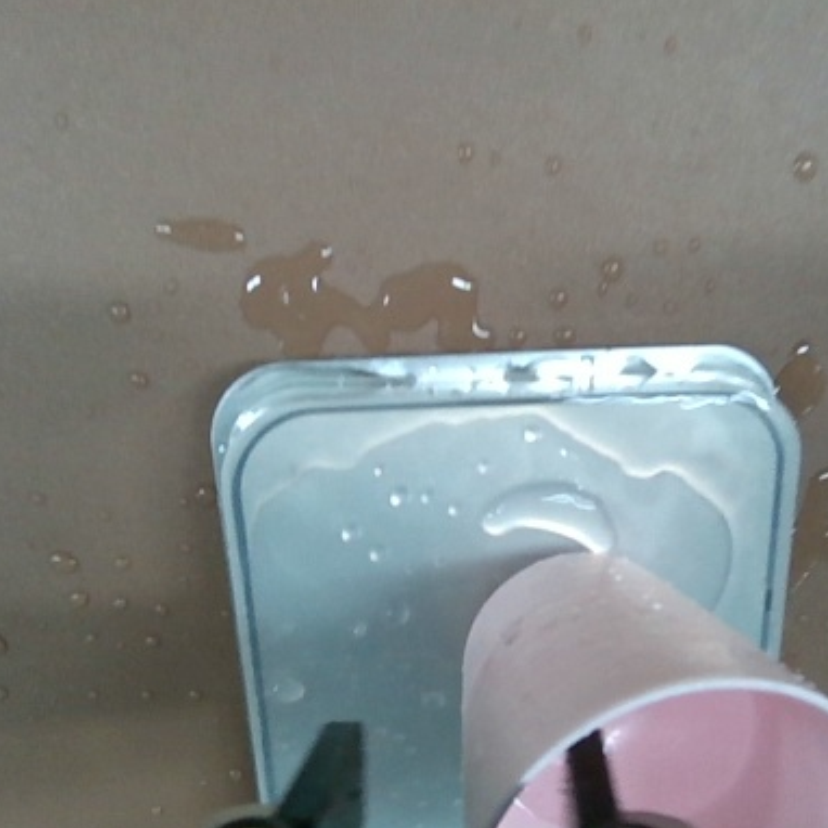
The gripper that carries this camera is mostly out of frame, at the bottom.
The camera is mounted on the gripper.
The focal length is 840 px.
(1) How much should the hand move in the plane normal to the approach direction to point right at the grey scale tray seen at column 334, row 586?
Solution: left: 3.3 cm, up: 3.5 cm
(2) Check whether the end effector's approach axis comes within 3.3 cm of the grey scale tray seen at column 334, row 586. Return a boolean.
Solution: false
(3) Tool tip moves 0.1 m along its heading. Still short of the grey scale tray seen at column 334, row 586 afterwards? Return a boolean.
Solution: false
